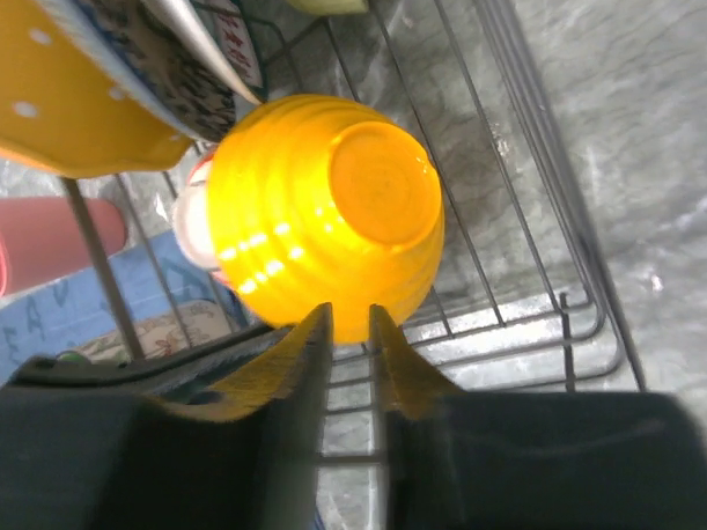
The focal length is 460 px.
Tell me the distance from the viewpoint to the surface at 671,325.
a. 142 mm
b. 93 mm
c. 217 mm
c
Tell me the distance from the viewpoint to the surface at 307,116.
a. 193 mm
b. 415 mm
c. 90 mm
a
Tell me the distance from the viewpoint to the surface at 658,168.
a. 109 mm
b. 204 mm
b
